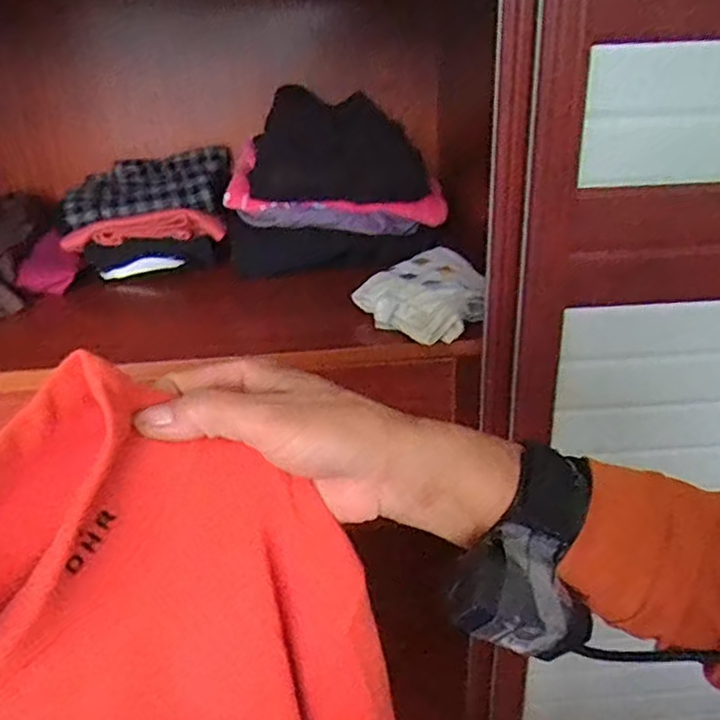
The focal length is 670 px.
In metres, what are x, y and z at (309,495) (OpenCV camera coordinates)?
(-0.024, 0.064, 0.313)

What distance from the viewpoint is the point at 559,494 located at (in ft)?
1.052

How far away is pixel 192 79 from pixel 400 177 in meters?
0.418

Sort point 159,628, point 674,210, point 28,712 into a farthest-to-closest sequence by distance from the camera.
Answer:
point 674,210, point 159,628, point 28,712

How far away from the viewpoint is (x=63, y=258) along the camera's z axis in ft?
3.284

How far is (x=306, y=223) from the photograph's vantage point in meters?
1.038

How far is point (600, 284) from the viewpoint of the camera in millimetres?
771

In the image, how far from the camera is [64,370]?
0.265m

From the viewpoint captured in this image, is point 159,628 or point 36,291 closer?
point 159,628

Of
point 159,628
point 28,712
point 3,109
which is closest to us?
point 28,712

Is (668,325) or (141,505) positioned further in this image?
(668,325)

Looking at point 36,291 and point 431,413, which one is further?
point 36,291

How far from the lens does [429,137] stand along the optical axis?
1143 mm

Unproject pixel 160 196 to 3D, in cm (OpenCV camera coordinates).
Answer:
(-31.0, -25.4, 104.1)

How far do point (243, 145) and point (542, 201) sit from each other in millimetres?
671

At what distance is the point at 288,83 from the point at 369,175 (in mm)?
231

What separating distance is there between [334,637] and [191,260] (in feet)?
2.701

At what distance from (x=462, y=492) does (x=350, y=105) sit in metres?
0.896

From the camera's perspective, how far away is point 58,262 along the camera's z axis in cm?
99.9

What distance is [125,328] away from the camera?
3.408 feet

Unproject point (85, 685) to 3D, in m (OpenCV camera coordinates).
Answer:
(-0.108, 0.128, 0.263)

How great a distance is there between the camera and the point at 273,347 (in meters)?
0.928
